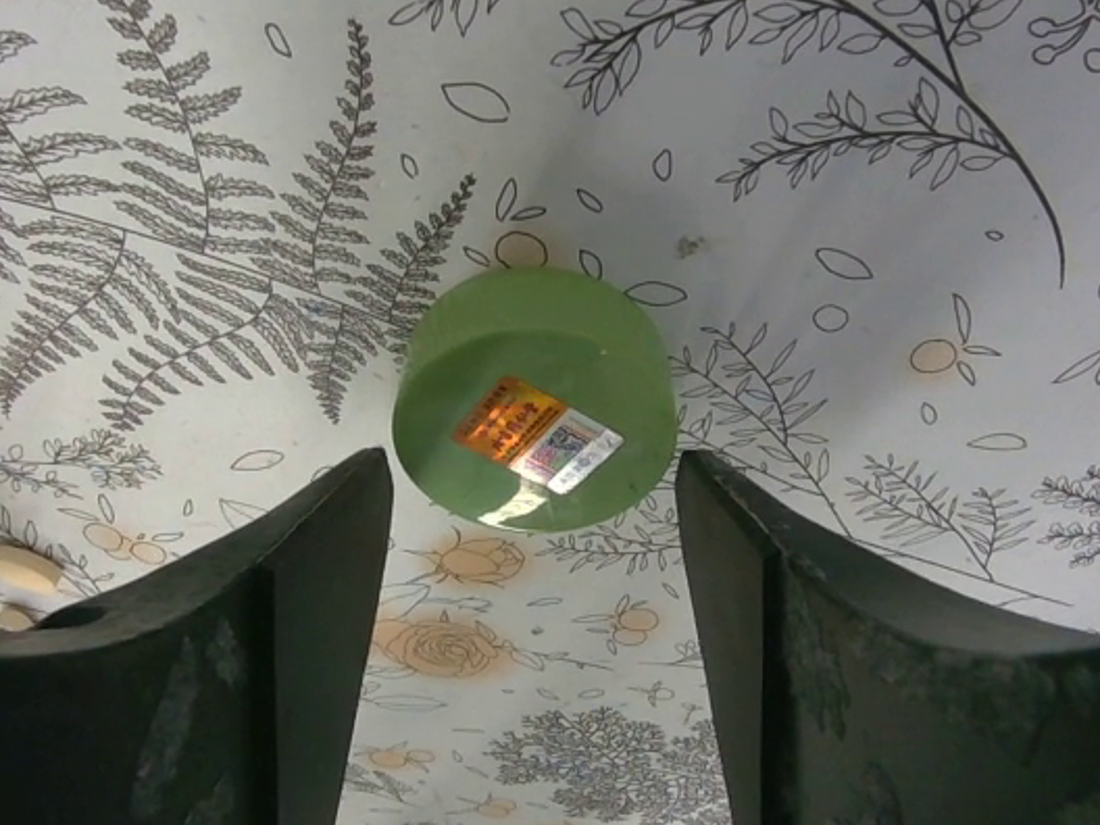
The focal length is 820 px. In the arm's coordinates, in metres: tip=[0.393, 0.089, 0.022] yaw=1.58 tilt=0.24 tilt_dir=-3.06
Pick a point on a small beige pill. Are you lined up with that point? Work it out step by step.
Small beige pill: pixel (17, 565)
Where the gripper would land: (527, 471)
Offset right in the image ≈ -0.121 m
Offset up in the image ≈ -0.045 m
Image right, in the arm's axes = (cos(yaw), sin(yaw)) = (cos(1.58), sin(1.58)) = (-0.009, 1.000)
Image up, in the arm's axes = (-sin(yaw), cos(yaw)) = (-1.000, -0.009)
Move = offset right * image right + offset up * image up = -0.121 * (-0.009, 1.000) + (-0.045) * (-1.000, -0.009) = (0.046, -0.121) m
New position = tip + move = (0.393, 0.089) + (0.046, -0.121) = (0.439, -0.032) m
Distance to move = sqrt(0.046^2 + (-0.121)^2) = 0.129 m
Lined up (within 0.02 m)? 0.129 >= 0.02, so no
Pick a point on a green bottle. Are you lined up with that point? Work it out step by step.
Green bottle: pixel (536, 413)
Where the gripper would land: (527, 471)
Offset right in the image ≈ 0.001 m
Offset up in the image ≈ 0.017 m
Image right, in the arm's axes = (cos(yaw), sin(yaw)) = (cos(1.58), sin(1.58)) = (-0.009, 1.000)
Image up, in the arm's axes = (-sin(yaw), cos(yaw)) = (-1.000, -0.009)
Move = offset right * image right + offset up * image up = 0.001 * (-0.009, 1.000) + 0.017 * (-1.000, -0.009) = (-0.017, 0.001) m
New position = tip + move = (0.393, 0.089) + (-0.017, 0.001) = (0.376, 0.090) m
Distance to move = sqrt((-0.017)^2 + 0.001^2) = 0.017 m
Lined up (within 0.02 m)? 0.017 < 0.02, so yes
